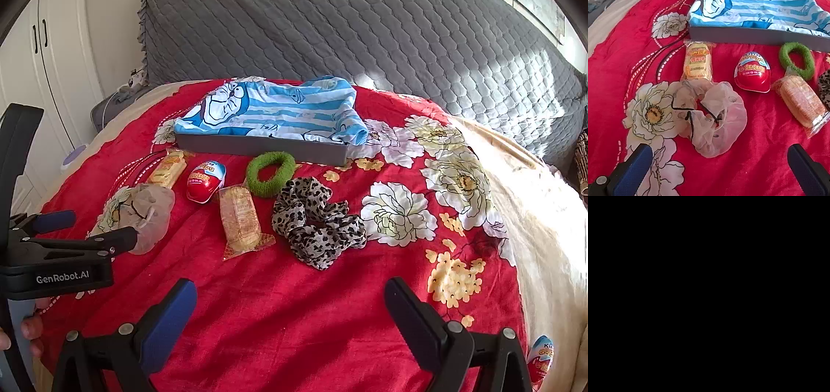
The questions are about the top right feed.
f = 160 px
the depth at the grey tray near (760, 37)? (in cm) 26.6 cm
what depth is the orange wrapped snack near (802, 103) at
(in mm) 183 mm
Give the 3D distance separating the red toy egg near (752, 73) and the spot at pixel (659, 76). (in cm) 15.8 cm
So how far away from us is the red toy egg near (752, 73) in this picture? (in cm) 21.2 cm
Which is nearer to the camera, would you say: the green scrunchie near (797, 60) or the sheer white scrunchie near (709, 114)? The sheer white scrunchie
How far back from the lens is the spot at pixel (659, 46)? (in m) 0.317 m
